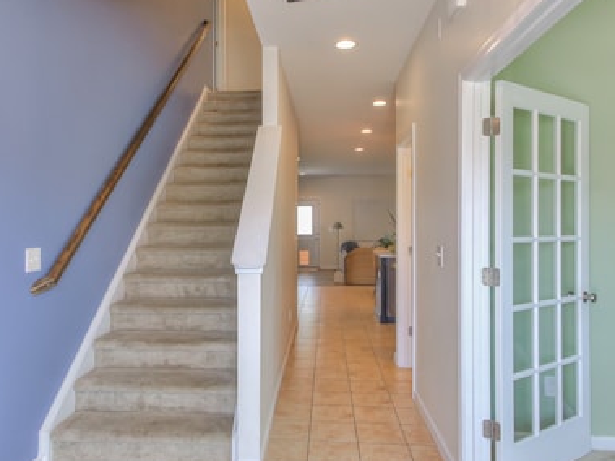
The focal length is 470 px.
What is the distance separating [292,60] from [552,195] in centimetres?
208

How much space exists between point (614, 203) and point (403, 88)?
176 cm

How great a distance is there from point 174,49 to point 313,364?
3201 mm

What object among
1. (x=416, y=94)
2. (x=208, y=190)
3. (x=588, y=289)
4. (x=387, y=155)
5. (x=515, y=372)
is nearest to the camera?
(x=515, y=372)

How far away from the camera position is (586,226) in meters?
2.71

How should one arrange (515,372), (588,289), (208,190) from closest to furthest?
(515,372)
(588,289)
(208,190)

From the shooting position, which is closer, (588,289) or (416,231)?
(588,289)

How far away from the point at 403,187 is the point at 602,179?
64.8 inches

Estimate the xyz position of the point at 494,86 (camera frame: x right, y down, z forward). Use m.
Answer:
(0.87, -0.68, 2.21)

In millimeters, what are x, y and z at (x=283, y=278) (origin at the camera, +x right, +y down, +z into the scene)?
(-205, 386, 3908)

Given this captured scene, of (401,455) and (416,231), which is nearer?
(401,455)

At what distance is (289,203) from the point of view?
14.4 ft

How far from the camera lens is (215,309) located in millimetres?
3088

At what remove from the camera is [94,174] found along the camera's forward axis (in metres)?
2.94

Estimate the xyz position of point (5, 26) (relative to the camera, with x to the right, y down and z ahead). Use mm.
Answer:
(-1382, -933, 2080)

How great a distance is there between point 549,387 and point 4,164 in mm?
2895

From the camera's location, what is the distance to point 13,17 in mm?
2129

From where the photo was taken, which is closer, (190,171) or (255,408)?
(255,408)

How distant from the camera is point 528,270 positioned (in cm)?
242

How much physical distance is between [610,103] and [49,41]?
10.3 ft

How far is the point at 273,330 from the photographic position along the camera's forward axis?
3.23 metres

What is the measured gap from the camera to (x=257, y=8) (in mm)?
2716

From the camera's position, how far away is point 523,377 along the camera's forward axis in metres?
2.37
